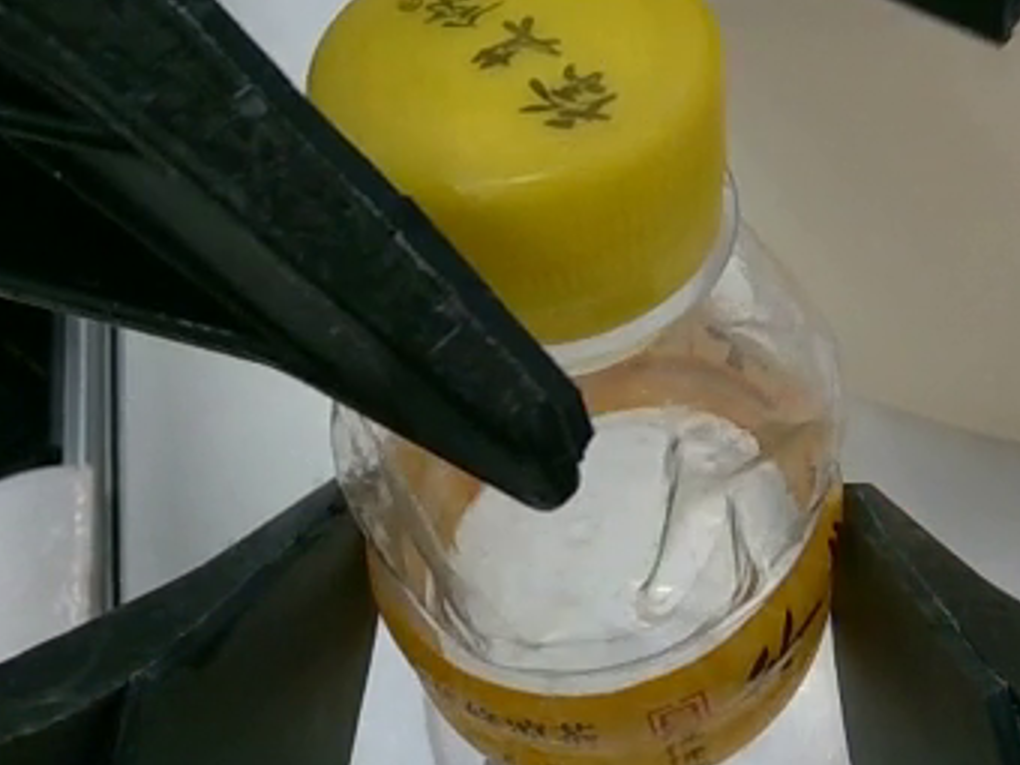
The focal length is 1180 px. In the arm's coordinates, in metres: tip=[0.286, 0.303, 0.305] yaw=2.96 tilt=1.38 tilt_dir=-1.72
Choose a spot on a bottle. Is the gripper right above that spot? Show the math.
Bottle: at (619, 655)
Going straight down, the gripper lands at: (604, 505)
Offset right in the picture ≈ 0.007 m
Offset up in the picture ≈ -0.026 m
Picture right, in the arm's axes = (cos(yaw), sin(yaw)) = (cos(2.96), sin(2.96)) = (-0.984, 0.181)
Picture up, in the arm's axes = (-sin(yaw), cos(yaw)) = (-0.181, -0.984)
Move = offset right · picture right + offset up · picture up = 0.007 · (-0.984, 0.181) + (-0.026) · (-0.181, -0.984) = (-0.002, 0.027) m
Target = tip + move = (0.286, 0.303) + (-0.002, 0.027) = (0.284, 0.330) m
Distance to move = √((-0.002)² + 0.027²) = 0.027 m
Lined up (within 0.02 m)? 0.027 ≥ 0.02, so no
